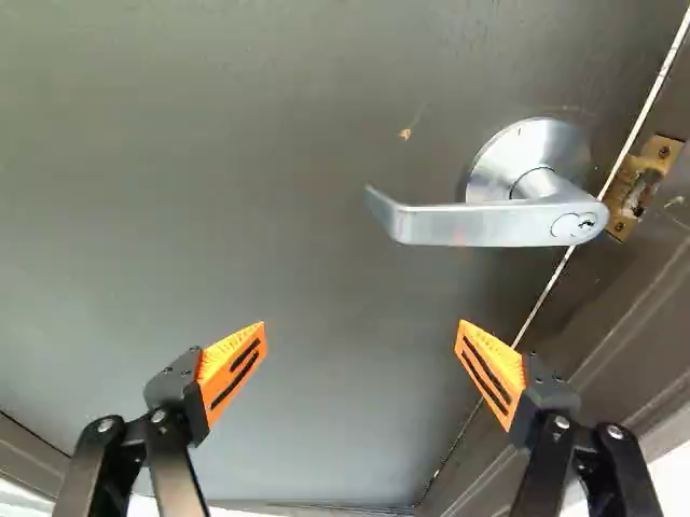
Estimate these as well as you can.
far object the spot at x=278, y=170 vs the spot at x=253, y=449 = the spot at x=253, y=449
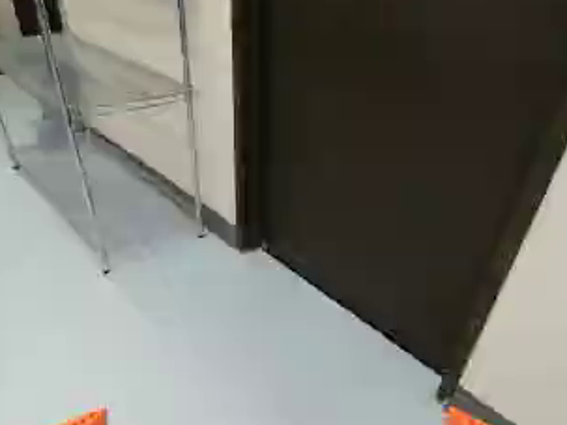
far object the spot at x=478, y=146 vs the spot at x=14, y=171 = the spot at x=14, y=171
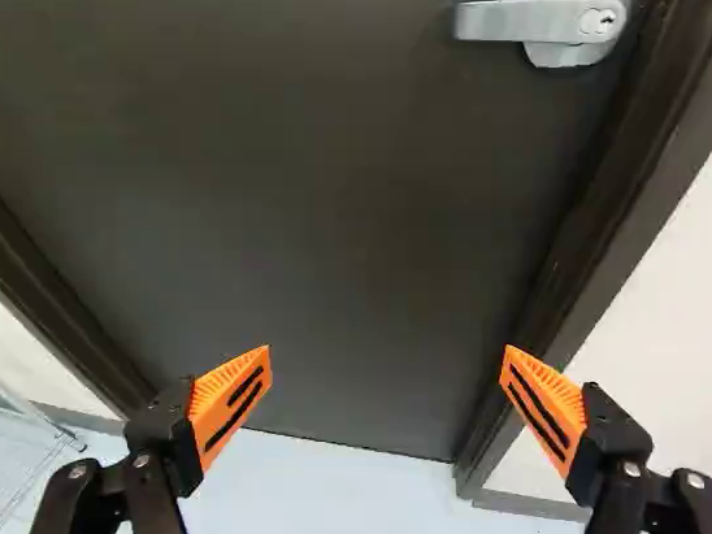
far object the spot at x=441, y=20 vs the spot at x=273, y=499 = the spot at x=273, y=499
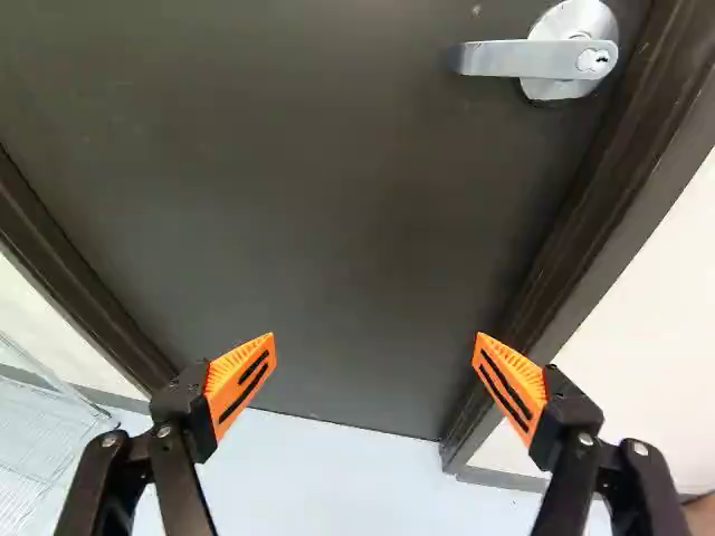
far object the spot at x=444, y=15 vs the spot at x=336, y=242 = the spot at x=336, y=242
